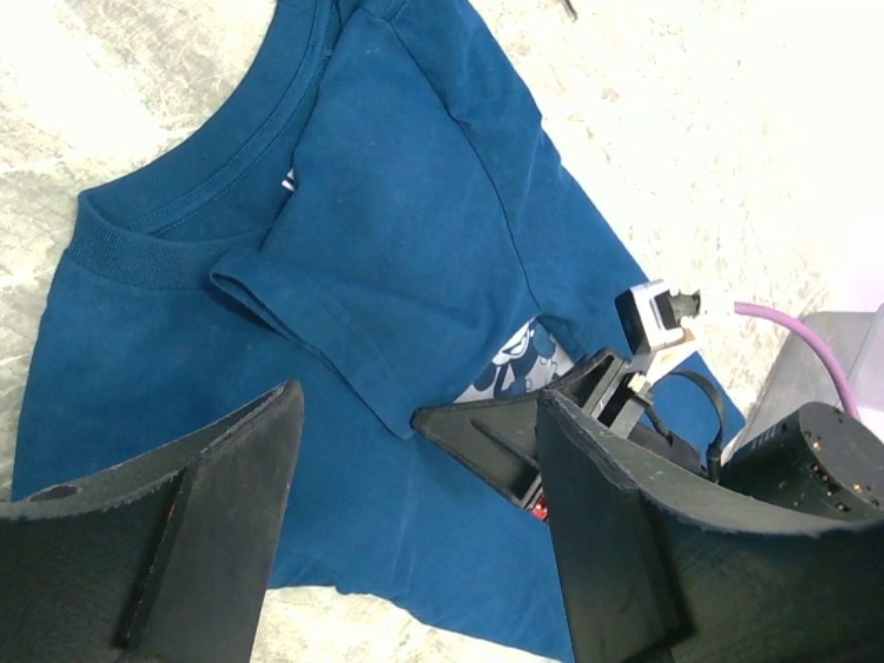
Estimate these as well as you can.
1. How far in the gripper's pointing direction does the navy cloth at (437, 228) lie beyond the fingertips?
Approximately 16.1 cm
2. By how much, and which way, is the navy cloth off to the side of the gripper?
0.2 cm right
